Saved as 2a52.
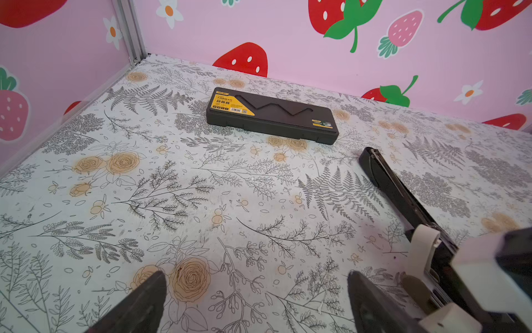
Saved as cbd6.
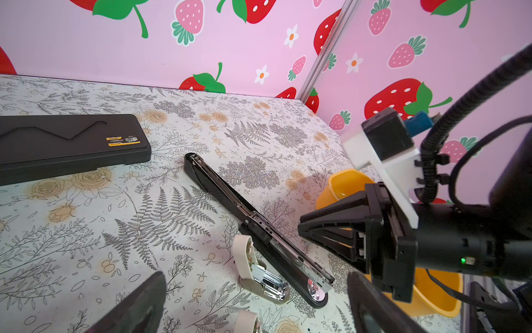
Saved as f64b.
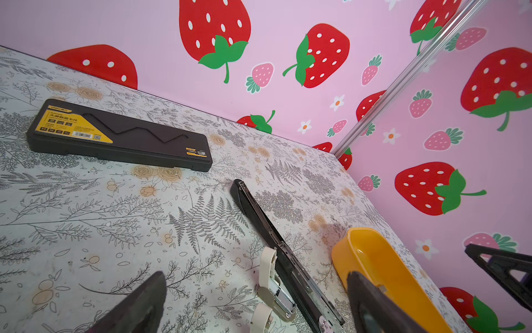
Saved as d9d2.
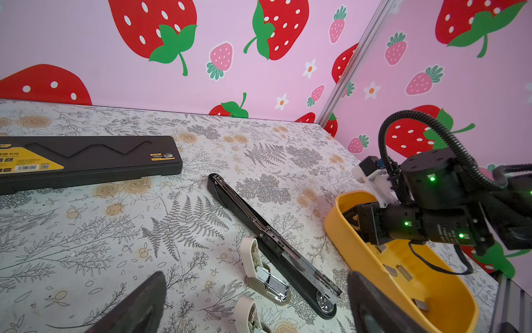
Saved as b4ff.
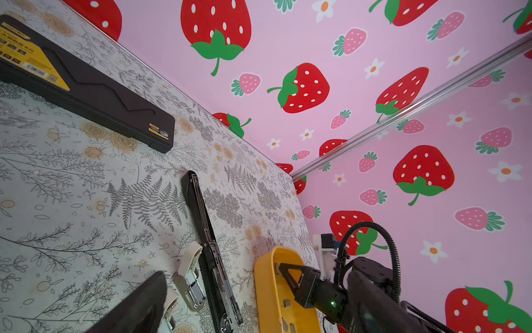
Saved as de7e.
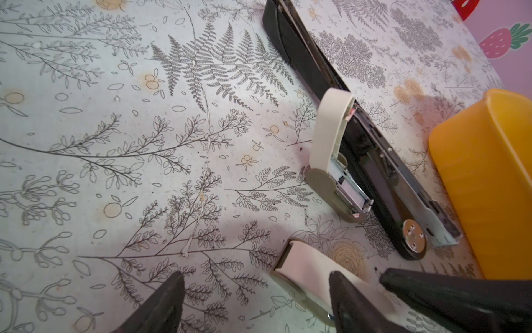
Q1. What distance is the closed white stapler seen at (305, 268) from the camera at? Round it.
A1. 0.11 metres

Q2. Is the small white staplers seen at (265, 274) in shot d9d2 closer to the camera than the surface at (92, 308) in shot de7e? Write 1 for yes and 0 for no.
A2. 0

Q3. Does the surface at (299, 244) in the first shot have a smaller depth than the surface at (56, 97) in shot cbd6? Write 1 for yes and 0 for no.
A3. 1

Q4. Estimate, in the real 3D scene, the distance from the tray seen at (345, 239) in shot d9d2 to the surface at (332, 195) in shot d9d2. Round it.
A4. 0.17 metres

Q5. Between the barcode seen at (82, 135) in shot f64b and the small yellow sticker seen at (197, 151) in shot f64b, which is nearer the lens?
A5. the barcode

